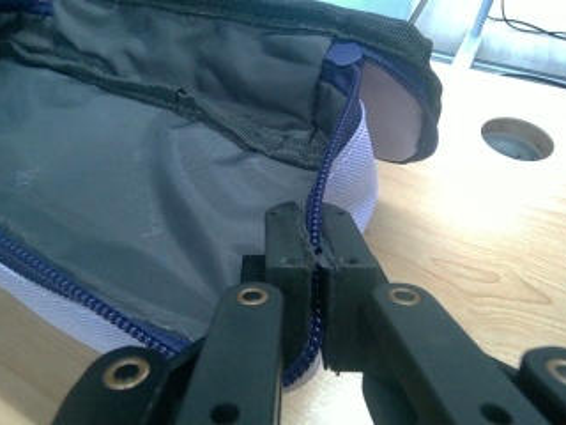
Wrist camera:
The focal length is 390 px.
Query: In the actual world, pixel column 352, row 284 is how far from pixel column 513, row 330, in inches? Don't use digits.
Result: Six inches.
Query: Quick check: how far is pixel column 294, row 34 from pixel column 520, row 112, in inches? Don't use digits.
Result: Nine inches.
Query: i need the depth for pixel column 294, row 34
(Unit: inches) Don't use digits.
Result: Seven inches.
